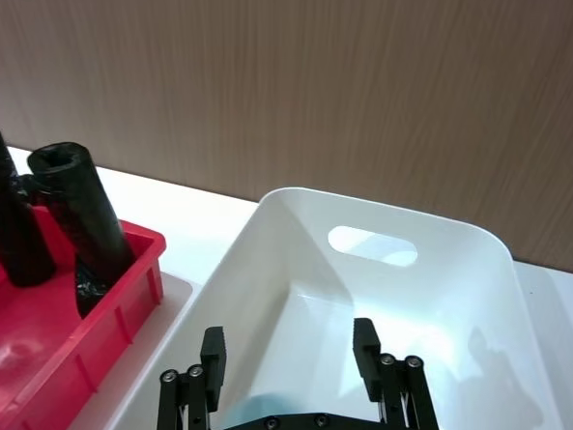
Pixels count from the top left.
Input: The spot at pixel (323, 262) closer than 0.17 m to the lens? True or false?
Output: false
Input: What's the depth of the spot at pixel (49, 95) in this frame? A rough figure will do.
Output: 0.52 m
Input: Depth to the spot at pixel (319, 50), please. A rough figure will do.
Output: 0.39 m
